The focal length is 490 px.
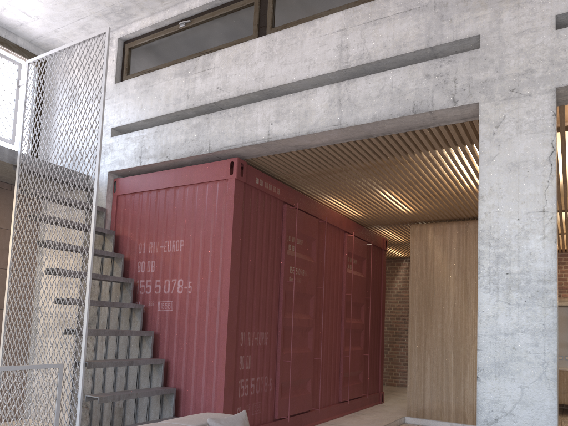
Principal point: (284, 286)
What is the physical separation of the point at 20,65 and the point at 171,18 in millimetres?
1782

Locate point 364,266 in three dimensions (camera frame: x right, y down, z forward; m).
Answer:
(1.37, -0.34, 8.30)

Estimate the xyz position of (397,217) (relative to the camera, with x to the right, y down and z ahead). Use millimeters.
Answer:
(1823, -1111, 7816)

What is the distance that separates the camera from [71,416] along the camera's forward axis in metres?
5.93

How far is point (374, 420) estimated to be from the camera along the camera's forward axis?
285 inches

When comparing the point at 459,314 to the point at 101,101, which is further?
the point at 459,314

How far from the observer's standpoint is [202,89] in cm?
534

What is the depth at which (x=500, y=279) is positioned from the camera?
362 centimetres

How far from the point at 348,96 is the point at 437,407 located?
5.07 meters

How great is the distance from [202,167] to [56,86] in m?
3.02

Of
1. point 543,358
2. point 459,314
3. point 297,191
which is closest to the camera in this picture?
point 543,358

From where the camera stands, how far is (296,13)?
16.2 ft

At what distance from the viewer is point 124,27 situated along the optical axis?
613cm

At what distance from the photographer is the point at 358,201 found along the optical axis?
22.8 feet

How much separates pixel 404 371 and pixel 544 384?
8.59 metres

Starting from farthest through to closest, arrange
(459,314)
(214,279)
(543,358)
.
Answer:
1. (459,314)
2. (214,279)
3. (543,358)

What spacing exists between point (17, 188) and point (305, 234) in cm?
339

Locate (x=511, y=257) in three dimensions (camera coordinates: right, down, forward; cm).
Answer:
(168, -22, 359)

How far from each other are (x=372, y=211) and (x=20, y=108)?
5.11 m

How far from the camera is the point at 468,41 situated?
3.97m

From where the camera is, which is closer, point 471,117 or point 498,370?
point 498,370

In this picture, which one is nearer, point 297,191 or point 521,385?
point 521,385

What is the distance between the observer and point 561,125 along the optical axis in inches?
164
